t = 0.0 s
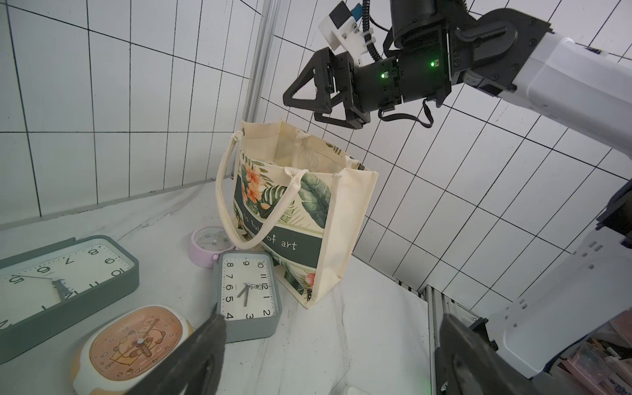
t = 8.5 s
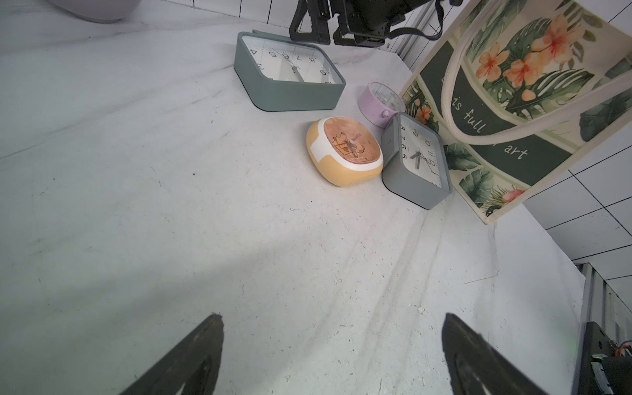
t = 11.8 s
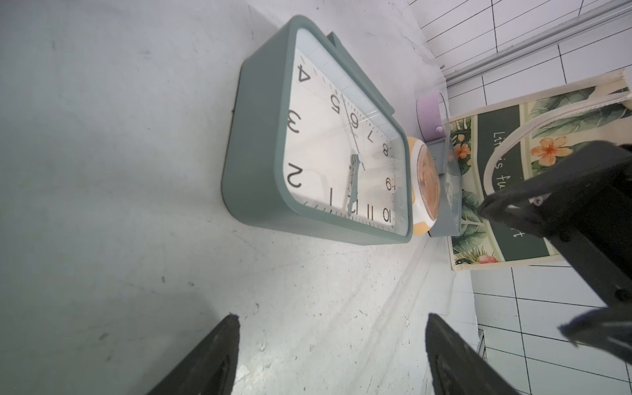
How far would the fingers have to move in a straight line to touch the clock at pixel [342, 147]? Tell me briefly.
Roughly 0.090 meters.
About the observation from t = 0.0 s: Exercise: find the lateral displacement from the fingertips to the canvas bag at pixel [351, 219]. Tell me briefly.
Should be 0.048 meters to the right.
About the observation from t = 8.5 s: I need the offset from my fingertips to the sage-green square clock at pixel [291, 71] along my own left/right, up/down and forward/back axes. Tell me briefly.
Approximately 0.052 meters to the left, 0.096 meters up and 0.296 meters forward.
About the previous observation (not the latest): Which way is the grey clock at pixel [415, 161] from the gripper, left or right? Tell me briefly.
For the grey clock at pixel [415, 161], it's right.
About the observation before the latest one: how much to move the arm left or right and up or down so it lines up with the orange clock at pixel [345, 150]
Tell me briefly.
Translate 0.023 meters to the right and 0.014 meters up.
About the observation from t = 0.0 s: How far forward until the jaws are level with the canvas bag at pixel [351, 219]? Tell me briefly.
Looks like 0.296 meters.
